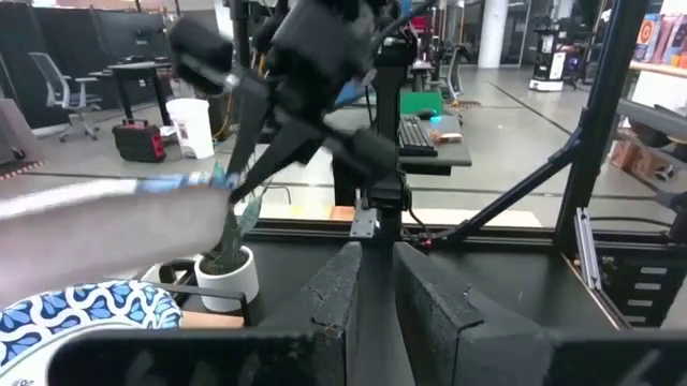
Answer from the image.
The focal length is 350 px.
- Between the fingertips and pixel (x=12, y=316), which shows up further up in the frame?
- the fingertips
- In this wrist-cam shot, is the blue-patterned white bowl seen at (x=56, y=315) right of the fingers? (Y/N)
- N
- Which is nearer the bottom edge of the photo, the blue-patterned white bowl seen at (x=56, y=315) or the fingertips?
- the blue-patterned white bowl seen at (x=56, y=315)
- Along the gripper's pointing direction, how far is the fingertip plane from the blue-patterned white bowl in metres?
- approx. 0.174 metres
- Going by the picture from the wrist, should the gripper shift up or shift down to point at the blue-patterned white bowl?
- down
